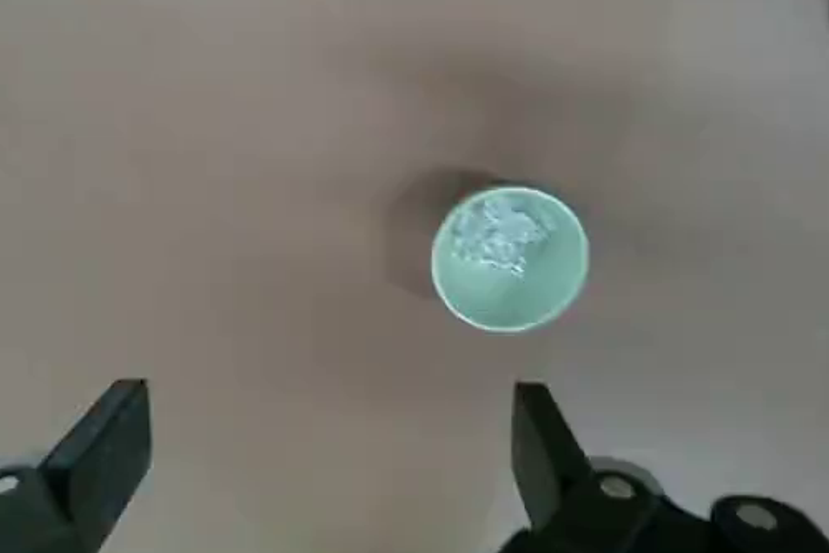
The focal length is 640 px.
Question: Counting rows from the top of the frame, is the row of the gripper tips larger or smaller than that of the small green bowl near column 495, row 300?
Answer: larger

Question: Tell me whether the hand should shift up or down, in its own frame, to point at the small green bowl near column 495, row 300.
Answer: down

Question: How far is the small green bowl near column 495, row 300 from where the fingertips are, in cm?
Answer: 39.0

